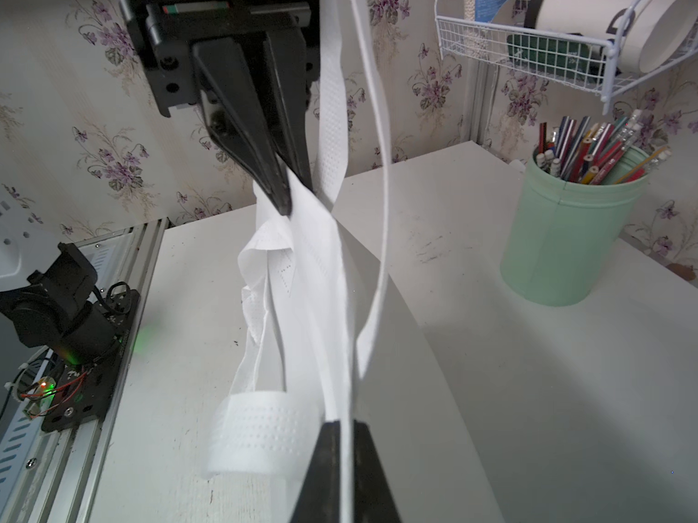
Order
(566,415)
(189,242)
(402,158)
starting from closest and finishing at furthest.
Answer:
(566,415) < (189,242) < (402,158)

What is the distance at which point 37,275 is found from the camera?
0.320 metres

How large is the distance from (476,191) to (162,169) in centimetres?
61.5

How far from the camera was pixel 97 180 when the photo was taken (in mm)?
588

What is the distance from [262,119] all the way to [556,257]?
33.8cm

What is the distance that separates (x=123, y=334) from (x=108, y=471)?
17.5 cm

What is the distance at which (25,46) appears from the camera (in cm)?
45.2

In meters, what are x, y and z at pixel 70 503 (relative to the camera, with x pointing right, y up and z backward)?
(-0.278, -0.225, -0.297)

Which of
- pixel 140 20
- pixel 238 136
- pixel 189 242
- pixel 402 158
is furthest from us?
pixel 402 158

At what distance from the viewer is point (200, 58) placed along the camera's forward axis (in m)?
0.141

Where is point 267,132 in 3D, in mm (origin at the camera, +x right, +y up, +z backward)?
(-42, 62, -157)

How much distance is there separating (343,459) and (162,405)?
1.253 feet

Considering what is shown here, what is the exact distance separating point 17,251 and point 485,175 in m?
0.698

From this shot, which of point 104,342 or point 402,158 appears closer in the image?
point 104,342

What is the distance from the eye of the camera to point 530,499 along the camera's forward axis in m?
0.261

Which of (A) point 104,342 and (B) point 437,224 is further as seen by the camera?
(B) point 437,224

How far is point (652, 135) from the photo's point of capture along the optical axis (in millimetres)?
434

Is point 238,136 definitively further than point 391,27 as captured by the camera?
No

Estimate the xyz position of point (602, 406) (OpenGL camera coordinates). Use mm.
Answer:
(243, -130, -304)

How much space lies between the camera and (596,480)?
266 millimetres

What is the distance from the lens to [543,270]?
1.196 ft

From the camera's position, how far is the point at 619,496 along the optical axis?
0.256 meters

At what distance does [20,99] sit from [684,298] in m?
0.979
